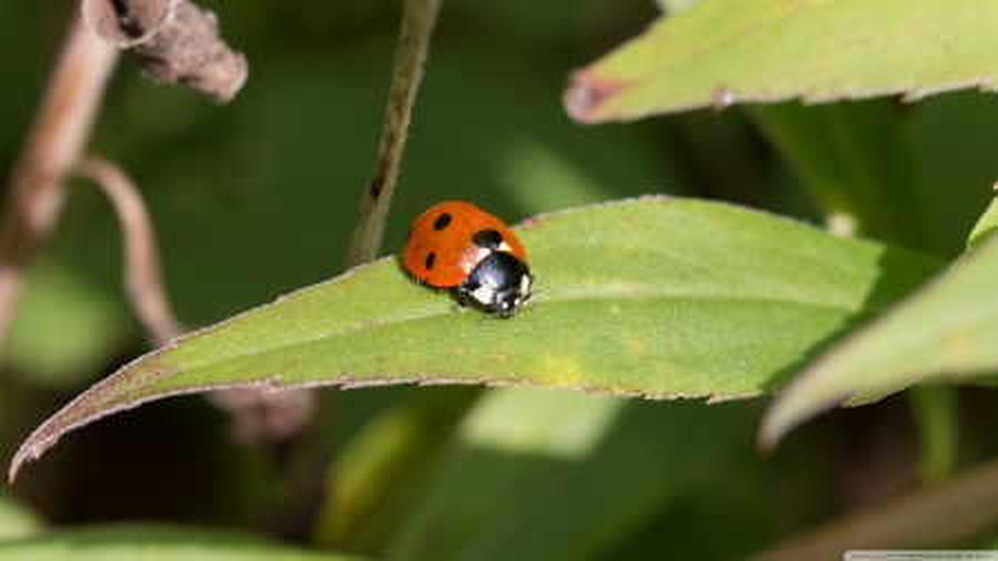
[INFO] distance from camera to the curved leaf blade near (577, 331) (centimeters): 8
